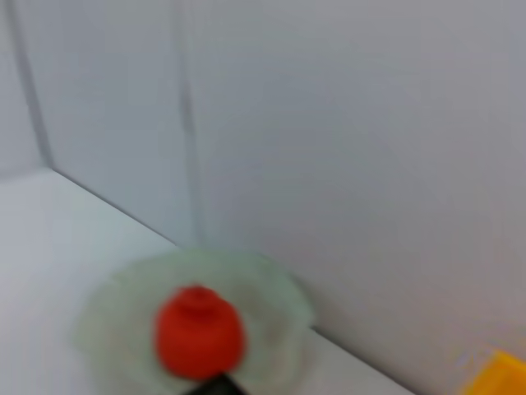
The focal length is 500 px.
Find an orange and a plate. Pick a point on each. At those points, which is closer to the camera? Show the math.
Orange: pixel (198, 331), depth: about 44.1 cm
Plate: pixel (115, 304), depth: about 49.2 cm
Depths: 44.1 < 49.2
Closer to the camera: orange
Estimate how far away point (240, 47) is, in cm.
42.8
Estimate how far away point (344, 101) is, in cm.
37.7
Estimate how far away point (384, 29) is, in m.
0.33
